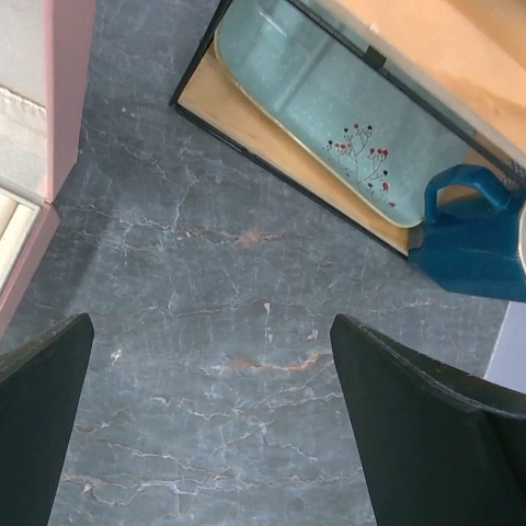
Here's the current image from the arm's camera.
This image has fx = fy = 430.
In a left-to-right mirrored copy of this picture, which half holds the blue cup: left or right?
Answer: Left
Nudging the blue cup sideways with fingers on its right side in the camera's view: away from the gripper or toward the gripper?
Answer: Toward the gripper
